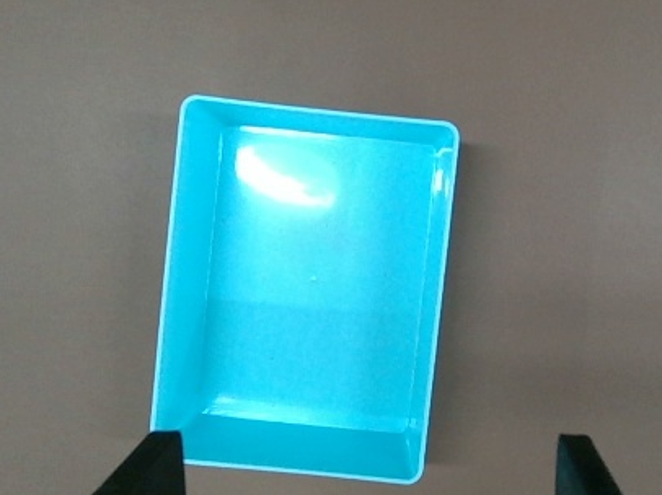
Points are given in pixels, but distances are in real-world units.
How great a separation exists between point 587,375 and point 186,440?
404 millimetres

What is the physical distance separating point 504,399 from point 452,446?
0.073 metres

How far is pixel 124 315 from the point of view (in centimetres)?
67.5

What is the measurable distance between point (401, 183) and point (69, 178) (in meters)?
0.337

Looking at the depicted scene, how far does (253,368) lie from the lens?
66.6 cm

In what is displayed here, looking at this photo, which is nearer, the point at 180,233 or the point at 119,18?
the point at 180,233

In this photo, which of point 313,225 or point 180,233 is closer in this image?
point 180,233

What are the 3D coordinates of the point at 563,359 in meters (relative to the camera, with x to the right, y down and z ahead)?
(0.242, 0.117, 0.637)

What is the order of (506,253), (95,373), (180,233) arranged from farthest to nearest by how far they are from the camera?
(95,373), (506,253), (180,233)

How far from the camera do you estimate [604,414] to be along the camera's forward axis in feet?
2.086

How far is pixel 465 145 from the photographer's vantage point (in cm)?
63.6

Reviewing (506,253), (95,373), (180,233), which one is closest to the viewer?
(180,233)

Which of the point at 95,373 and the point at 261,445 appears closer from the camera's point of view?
the point at 261,445

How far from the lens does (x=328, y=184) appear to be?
650mm

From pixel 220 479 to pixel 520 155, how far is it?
1.496ft

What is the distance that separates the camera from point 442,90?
63.5cm

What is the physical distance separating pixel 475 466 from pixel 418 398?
113 millimetres

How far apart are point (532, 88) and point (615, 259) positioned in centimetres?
19.8

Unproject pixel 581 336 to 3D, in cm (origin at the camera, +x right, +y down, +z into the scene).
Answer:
(26.1, 9.3, 63.4)

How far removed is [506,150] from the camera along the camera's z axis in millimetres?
632

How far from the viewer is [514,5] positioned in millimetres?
624

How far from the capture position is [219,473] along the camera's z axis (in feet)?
2.213

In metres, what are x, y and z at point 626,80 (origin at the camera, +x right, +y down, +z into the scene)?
(0.306, -0.173, 0.617)
